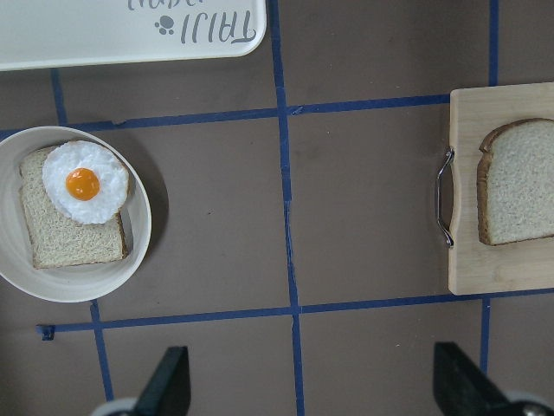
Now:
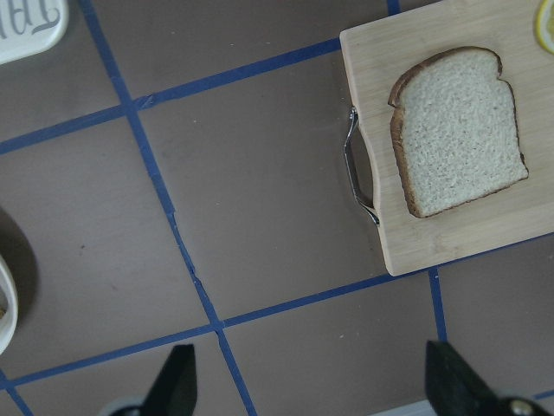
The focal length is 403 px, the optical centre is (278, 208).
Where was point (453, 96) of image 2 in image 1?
[530, 152]
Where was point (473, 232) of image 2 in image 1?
[527, 270]
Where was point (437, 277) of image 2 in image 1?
[489, 307]
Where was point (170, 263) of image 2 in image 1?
[274, 243]
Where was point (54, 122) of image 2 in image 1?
[223, 110]
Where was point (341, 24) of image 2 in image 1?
[453, 85]
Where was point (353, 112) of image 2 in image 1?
[451, 150]
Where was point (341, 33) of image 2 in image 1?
[453, 91]
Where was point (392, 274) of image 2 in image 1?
[455, 293]
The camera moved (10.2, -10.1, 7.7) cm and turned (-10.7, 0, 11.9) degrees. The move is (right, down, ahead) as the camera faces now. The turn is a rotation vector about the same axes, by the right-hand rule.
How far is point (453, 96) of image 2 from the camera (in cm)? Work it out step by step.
Same point in image 1: (530, 152)
Lens distortion: small
Corrected for the turn = (530, 152) rotated by (10.7, 0, -11.9) degrees = (519, 18)
Parallax in y = 18 − 96 = -78 px
Pixels from centre = 18 − 208 = -190 px
Depth = (focal length × move down − pixels from centre × move ahead) ÷ parallax = (403 × (-10.1) − (-190) × 7.7) ÷ (-78) = (-4070.3 − (-1463)) ÷ (-78) = -2607.3 ÷ (-78) = 33.4 cm
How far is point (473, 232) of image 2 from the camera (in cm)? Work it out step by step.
Same point in image 1: (527, 270)
Lens distortion: small
Corrected for the turn = (527, 270) rotated by (10.7, 0, -11.9) degrees = (527, 142)
Parallax in y = 142 − 232 = -90 px
Pixels from centre = 142 − 208 = -66 px
Depth = (focal length × move down − pixels from centre × move ahead) ÷ parallax = (403 × (-10.1) − (-66) × 7.7) ÷ (-90) = (-4070.3 − (-508.2)) ÷ (-90) = -3562.1 ÷ (-90) = 39.6 cm
